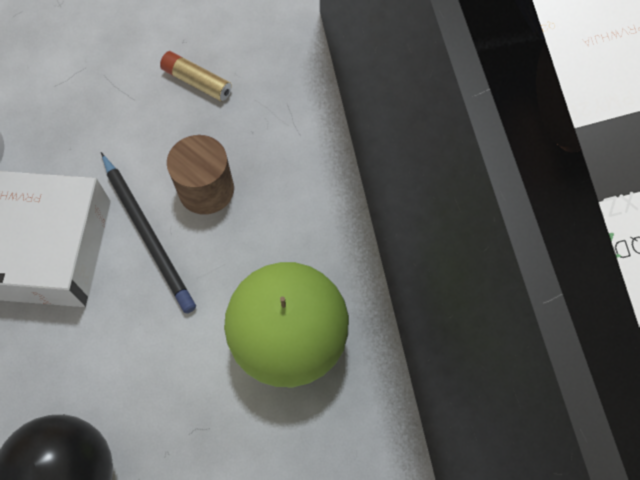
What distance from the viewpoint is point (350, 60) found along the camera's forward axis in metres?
0.405

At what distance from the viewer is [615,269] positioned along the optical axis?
41.8 centimetres

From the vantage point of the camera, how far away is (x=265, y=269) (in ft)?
1.208

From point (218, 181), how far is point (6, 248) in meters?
0.125

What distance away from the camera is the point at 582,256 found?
0.422 meters

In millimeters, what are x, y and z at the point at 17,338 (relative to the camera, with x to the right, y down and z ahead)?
(-176, 57, 407)

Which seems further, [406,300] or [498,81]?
[498,81]

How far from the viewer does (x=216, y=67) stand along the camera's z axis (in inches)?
19.12

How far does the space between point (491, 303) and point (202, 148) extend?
246 mm

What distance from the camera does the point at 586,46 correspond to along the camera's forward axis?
268 mm

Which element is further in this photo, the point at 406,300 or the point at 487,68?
the point at 487,68

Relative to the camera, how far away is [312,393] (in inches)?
15.46

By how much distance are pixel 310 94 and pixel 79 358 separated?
0.736 ft

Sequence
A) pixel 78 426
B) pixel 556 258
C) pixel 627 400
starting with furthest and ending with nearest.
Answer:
pixel 556 258 → pixel 627 400 → pixel 78 426

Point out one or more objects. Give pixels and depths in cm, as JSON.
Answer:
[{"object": "pen", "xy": [149, 238], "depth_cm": 42.3}]

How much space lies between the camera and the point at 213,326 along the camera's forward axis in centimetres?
40.9

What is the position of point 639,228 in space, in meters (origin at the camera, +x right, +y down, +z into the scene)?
(0.114, -0.004, 0.252)
